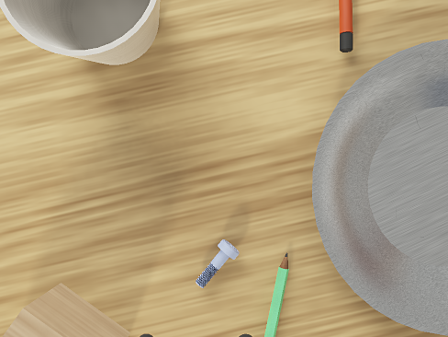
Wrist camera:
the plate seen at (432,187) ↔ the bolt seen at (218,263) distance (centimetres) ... 15.9
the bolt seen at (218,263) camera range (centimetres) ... 31.8
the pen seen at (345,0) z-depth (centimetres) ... 32.1
